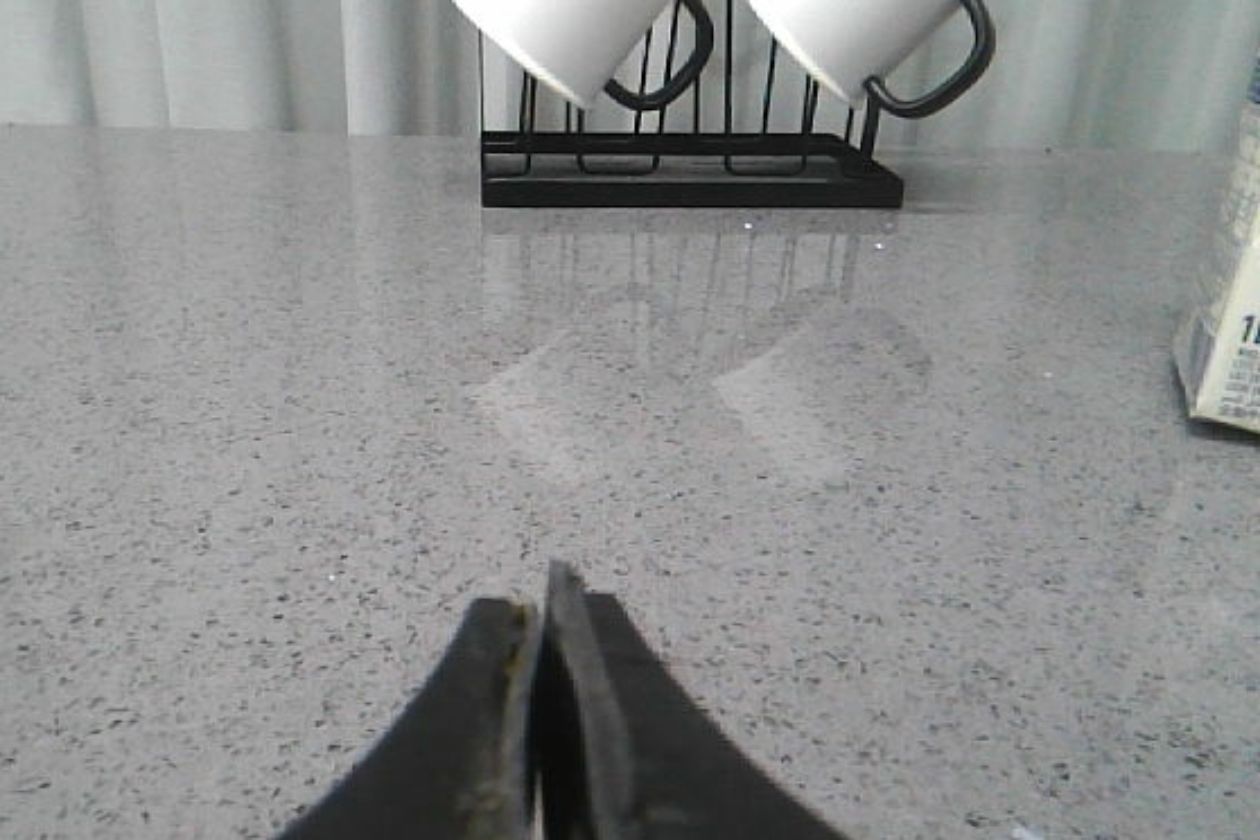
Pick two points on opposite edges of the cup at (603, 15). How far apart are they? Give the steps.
Actual size ≈ 12.1 cm
Edges: (468, 15), (707, 15)
Apparent size = 707 - 468 = 239 px
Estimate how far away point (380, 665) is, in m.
0.240
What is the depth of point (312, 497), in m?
0.305
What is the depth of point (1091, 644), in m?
0.252
